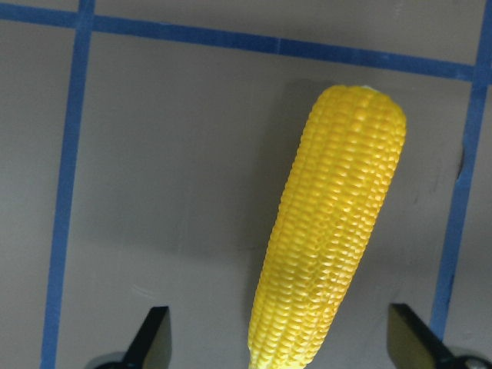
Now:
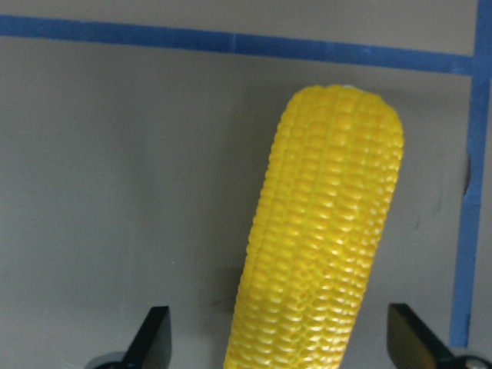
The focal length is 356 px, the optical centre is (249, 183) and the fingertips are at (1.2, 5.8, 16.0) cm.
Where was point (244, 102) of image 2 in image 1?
[283, 93]
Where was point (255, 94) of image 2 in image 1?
[293, 88]
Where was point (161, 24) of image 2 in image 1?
[222, 28]
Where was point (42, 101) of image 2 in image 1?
[128, 85]
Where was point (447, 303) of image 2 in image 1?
[436, 264]
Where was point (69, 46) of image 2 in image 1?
[150, 42]
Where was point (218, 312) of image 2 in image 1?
[252, 255]
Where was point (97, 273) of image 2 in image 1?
[162, 220]
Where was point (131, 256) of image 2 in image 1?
[188, 209]
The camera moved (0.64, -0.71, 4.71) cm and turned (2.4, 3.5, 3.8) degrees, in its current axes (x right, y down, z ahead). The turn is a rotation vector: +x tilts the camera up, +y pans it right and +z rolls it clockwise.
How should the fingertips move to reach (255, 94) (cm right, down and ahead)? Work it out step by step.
Same point in image 1: (293, 88)
Lens distortion: small, but the parallax is too slight for a reliable depth
Depth ≈ 16.8 cm
Right of the camera = (x - centre x) * depth / focal length = (255 - 249) * 16.8 / 356 = 0.3 cm
Down from the camera = (y - centre y) * depth / focal length = (94 - 183) * 16.8 / 356 = -4.2 cm
Offset = (right, down, depth) - fingertips = (0.3, -4.2, 16.8) - (1.2, 5.8, 16.0) = (-0.9, -10.0, 0.8) cm
Is that point where the fingertips would close? no
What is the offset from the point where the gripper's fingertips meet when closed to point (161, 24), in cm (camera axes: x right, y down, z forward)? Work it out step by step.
Same point in image 1: (222, 28)
Lens distortion: small
With the camera's turn undone = (222, 28) rotated by (-2.4, -3.5, -3.8) degrees = (191, 47)
Parallax in x = 191 - 161 = 30 px
Pixels from centre = 191 - 249 = -58 px
Depth = (focal length * move right - pixels from centre * move ahead) / parallax = (356 * 0.64 - (-58) * 4.71) / 30 = (227.84 - (-273.18)) / 30 = 501.02 / 30 = 16.7 cm
Right of the camera = (x - centre x) * depth / focal length = (161 - 249) * 16.7 / 356 = -4.1 cm
Down from the camera = (y - centre y) * depth / focal length = (24 - 183) * 16.7 / 356 = -7.5 cm
Offset = (right, down, depth) - fingertips = (-4.1, -7.5, 16.7) - (1.2, 5.8, 16.0) = (-5.3, -13.3, 0.7) cm
Is that point where the fingertips would close? no
